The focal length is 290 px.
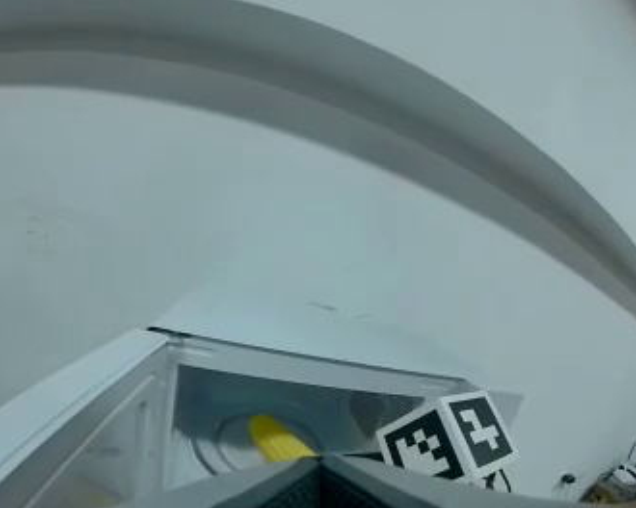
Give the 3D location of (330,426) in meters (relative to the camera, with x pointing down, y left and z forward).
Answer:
(0.316, -0.025, 0.473)

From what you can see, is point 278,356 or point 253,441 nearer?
point 278,356

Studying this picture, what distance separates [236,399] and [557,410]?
3.902 ft

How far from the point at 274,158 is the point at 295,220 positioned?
0.461 ft

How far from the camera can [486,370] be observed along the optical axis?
2.428 feet

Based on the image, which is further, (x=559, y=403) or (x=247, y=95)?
(x=559, y=403)

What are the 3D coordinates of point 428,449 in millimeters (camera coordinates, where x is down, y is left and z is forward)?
(134, -80, 167)

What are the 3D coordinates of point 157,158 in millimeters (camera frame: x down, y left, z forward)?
(-212, 332, 571)

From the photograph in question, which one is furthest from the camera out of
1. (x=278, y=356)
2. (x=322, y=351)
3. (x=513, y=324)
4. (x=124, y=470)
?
(x=513, y=324)

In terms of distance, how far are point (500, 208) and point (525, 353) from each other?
0.458 metres

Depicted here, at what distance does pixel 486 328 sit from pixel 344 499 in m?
0.823

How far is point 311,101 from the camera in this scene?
2.124 feet

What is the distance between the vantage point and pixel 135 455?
177mm

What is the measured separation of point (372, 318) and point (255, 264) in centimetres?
29.7

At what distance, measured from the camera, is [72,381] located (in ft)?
0.388

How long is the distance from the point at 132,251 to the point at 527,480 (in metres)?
1.567

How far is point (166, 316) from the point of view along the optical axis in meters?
0.268

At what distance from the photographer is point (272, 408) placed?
488mm

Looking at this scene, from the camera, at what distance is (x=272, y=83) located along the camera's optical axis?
2.067ft

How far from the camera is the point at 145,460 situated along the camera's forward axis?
0.195 m

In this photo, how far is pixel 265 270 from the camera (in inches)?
24.10

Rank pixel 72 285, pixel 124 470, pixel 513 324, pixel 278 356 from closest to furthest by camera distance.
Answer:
pixel 124 470 < pixel 278 356 < pixel 72 285 < pixel 513 324

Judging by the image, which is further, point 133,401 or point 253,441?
point 253,441
